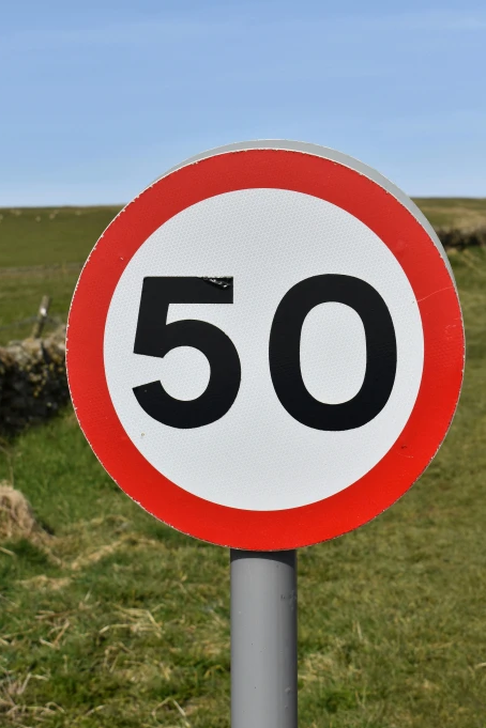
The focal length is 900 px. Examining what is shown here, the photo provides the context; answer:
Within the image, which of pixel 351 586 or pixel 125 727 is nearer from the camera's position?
pixel 125 727

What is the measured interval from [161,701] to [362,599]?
133 cm

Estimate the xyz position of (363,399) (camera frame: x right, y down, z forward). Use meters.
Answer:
(0.21, 0.06, 1.58)

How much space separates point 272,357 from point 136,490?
0.36 meters

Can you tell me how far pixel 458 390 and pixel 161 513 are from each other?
1.91 feet

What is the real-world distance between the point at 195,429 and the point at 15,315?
10154mm

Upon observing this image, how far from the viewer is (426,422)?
1.59m

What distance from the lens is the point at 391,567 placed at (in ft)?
15.9

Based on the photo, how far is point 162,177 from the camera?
5.33ft

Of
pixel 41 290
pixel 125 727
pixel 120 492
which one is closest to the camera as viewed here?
pixel 125 727

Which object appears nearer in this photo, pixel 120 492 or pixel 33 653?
pixel 33 653

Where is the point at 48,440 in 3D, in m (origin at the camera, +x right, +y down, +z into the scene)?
(-1.60, 0.64, 7.40)

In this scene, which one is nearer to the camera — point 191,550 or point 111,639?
point 111,639

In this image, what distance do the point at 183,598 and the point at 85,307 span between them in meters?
2.86

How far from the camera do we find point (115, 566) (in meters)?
4.55

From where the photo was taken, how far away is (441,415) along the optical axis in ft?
5.24

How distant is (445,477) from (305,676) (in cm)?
348

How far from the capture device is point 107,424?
167cm

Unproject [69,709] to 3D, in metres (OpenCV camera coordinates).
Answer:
(-0.64, 1.28, 3.31)

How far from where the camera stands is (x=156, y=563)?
15.2 ft

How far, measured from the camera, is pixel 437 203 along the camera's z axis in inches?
2264

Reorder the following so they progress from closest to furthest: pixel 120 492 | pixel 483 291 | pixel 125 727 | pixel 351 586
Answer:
pixel 125 727 → pixel 351 586 → pixel 120 492 → pixel 483 291

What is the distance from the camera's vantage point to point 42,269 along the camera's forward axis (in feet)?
54.0
